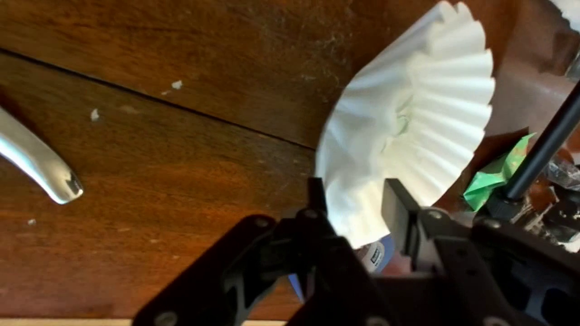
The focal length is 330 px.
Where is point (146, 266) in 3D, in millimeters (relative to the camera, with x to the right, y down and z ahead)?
(-104, 73, 237)

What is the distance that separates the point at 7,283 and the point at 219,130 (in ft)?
0.51

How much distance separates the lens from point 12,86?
13.8 cm

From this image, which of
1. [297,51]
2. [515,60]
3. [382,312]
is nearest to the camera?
[382,312]

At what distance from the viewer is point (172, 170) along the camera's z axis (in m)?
0.20

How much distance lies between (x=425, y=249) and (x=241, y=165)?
5.08 inches

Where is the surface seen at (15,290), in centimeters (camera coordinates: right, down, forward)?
(-16.7, 7.6, 20.1)

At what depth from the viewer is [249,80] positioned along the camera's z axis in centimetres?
18.2

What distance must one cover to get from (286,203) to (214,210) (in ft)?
0.19

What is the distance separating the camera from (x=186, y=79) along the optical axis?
0.17 meters

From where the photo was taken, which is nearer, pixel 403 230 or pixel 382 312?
pixel 382 312

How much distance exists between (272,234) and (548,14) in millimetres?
290

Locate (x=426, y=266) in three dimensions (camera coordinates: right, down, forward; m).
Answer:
(0.048, 0.036, 0.119)

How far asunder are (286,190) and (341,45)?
4.40 inches

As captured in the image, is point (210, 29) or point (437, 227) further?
point (210, 29)

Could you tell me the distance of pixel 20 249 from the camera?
0.610ft

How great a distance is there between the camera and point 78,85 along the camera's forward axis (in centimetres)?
14.8

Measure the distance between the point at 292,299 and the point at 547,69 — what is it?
0.34 meters

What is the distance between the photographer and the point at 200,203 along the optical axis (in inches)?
8.75

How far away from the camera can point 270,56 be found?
0.585ft

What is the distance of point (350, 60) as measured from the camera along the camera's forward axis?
204 mm

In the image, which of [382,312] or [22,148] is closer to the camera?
[382,312]

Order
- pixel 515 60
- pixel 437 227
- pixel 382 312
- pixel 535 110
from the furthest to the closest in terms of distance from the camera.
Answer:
pixel 535 110
pixel 515 60
pixel 437 227
pixel 382 312
